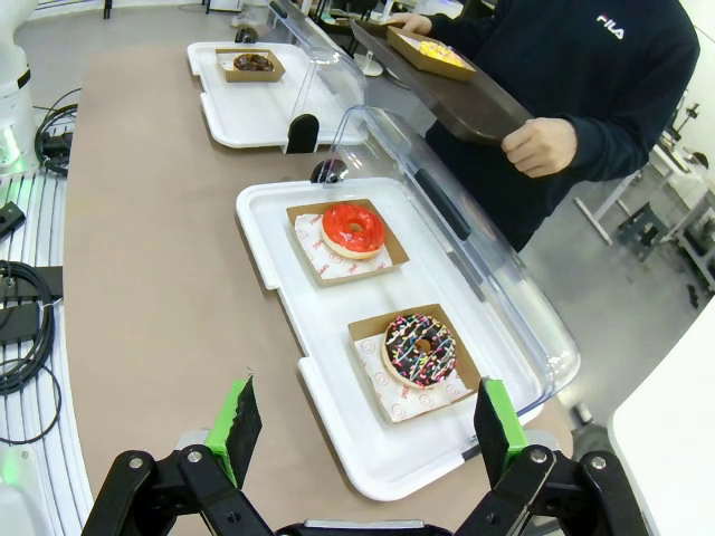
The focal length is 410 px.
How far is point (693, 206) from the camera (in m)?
3.535
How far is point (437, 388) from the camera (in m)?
0.465
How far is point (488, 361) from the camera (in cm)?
53.8
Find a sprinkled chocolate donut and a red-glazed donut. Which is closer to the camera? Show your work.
Sprinkled chocolate donut: at (420, 346), depth ≈ 47.4 cm
Red-glazed donut: at (353, 231), depth ≈ 57.0 cm
Comparison: 47.4 < 57.0
Answer: sprinkled chocolate donut
